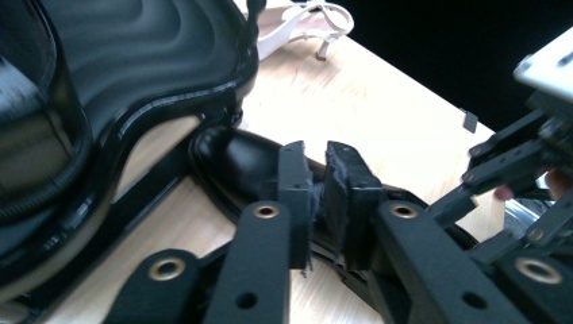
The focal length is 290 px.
[request] I need to know if the surface at (134, 134) is closer than 30cm to the camera.
[reply] Yes
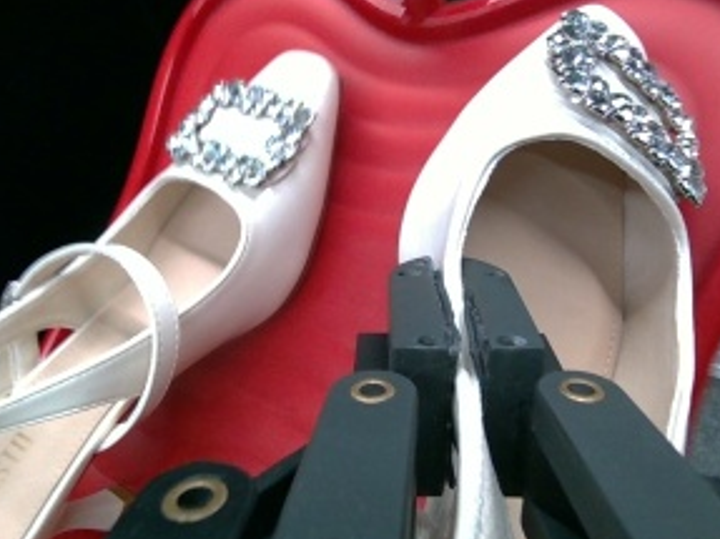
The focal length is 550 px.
[request] I need to know if the surface at (520, 16) is closer than 30cm to the camera.
[reply] Yes
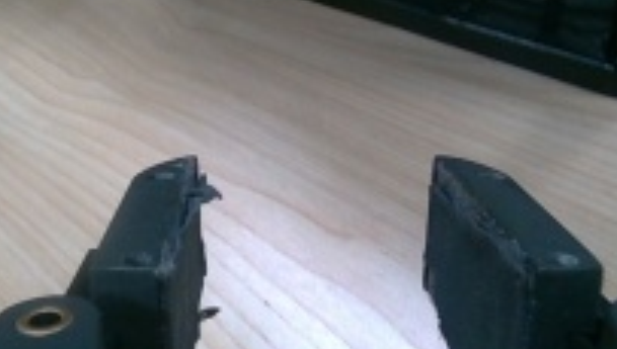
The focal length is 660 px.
[request] I need to know if the surface at (503, 59) is closer than 12cm to the camera.
[reply] No
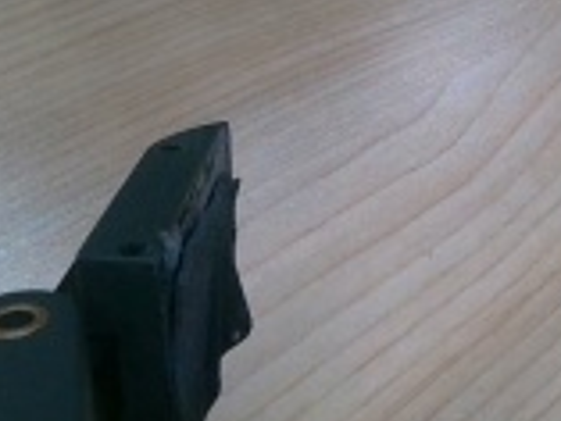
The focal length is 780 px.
[request] I need to know if the surface at (16, 369) is closer than 3cm to the camera.
[reply] No
